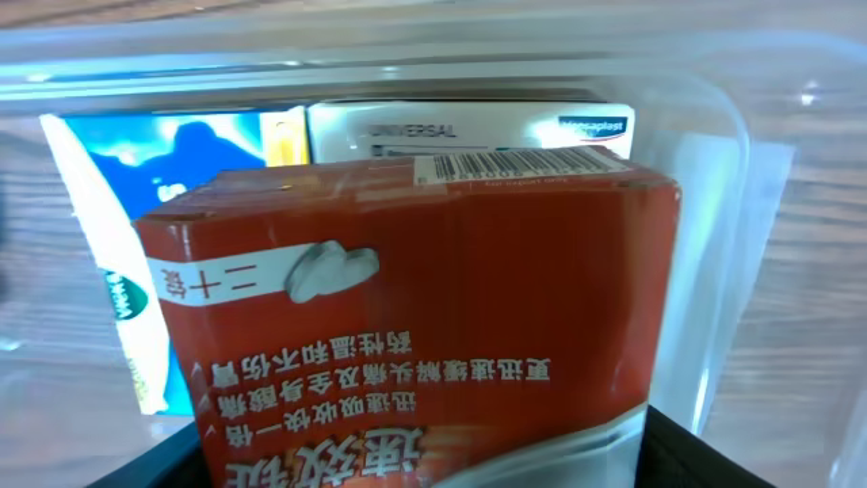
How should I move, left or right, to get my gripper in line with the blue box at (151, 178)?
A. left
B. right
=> A.
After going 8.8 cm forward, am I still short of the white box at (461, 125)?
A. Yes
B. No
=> B.
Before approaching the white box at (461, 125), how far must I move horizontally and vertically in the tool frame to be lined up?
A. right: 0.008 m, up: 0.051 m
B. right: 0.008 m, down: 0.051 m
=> A.
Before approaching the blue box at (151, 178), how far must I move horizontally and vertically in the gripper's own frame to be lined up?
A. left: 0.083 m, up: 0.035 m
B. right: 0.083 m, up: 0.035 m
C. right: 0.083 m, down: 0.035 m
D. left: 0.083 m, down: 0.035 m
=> A.
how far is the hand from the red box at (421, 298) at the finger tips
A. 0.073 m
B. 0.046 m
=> B.
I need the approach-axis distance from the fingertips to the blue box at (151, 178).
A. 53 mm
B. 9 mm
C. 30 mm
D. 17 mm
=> A.
